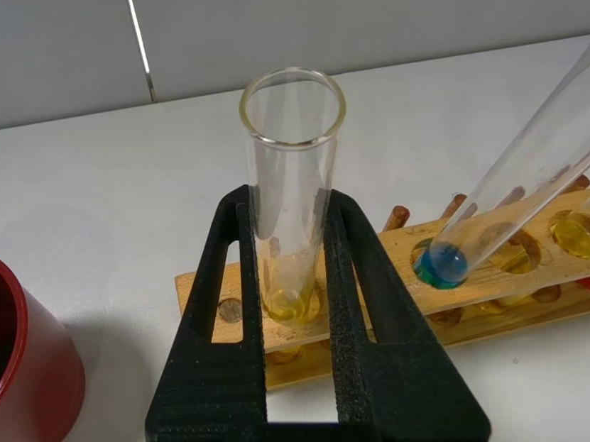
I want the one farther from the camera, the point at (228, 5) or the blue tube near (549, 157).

It's the point at (228, 5).

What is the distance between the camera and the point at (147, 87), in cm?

33.1 centimeters, roughly.

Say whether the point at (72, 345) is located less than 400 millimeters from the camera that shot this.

Yes.

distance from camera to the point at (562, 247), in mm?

I'd say 205 millimeters.

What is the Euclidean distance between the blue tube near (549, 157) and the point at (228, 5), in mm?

They're about 232 millimeters apart.

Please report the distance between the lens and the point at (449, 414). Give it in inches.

Roughly 2.8 inches.

